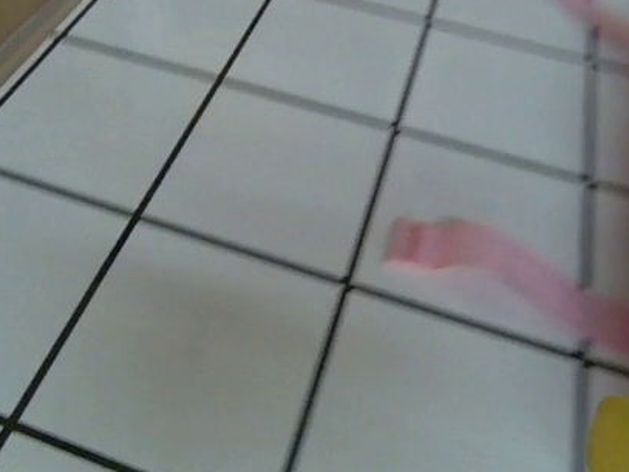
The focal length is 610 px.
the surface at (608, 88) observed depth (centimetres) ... 36
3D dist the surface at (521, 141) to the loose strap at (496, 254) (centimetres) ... 8
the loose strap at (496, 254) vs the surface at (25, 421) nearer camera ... surface at (25, 421)
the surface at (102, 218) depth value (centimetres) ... 27
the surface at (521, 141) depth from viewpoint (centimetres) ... 33
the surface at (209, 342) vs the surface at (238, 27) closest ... surface at (209, 342)
